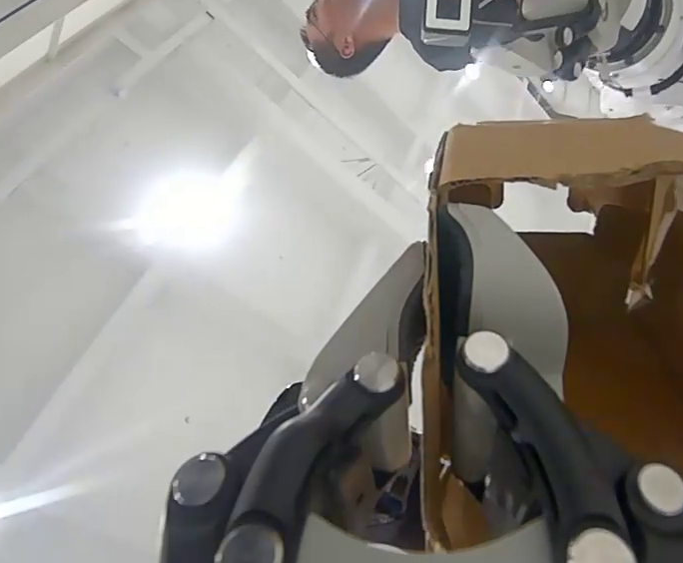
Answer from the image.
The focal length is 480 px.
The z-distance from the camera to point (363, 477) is 3.6 inches.
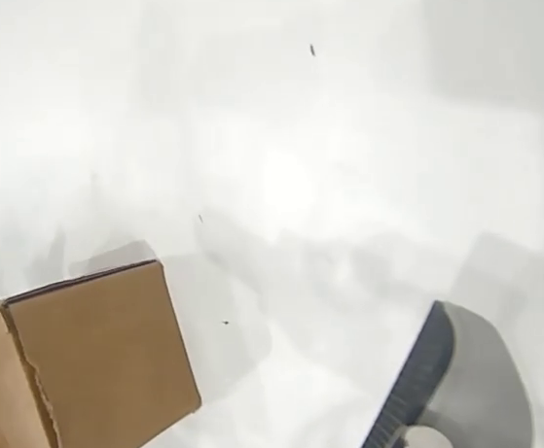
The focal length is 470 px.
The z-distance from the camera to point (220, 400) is 8.5 inches.
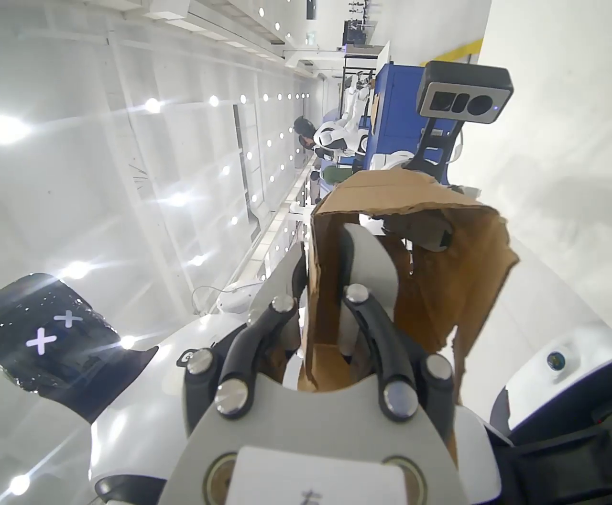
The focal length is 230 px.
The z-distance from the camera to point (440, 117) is 8.0 inches.
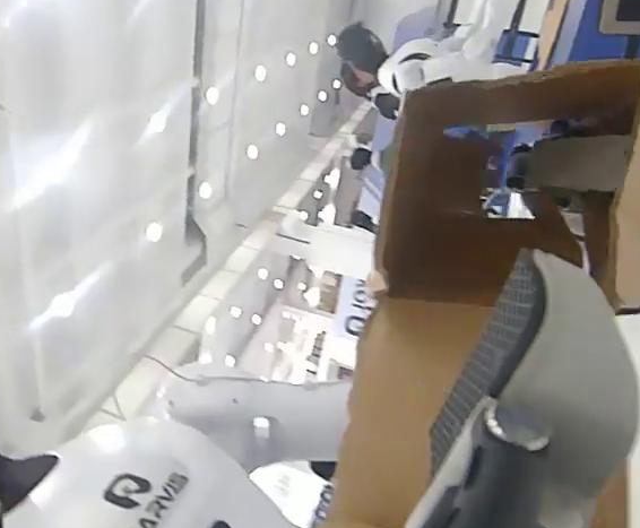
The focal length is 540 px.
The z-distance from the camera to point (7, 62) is 143.3 inches.
